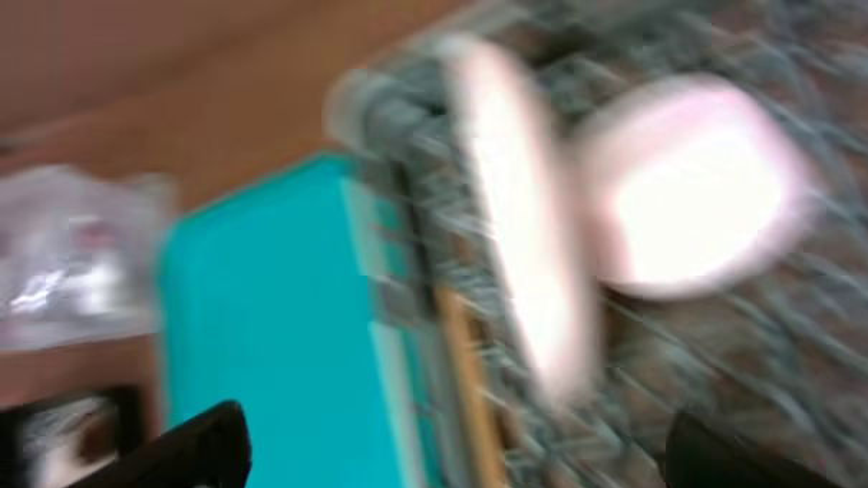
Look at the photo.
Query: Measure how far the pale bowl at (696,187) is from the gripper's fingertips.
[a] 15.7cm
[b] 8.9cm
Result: a
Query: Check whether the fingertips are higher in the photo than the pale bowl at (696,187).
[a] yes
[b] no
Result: b
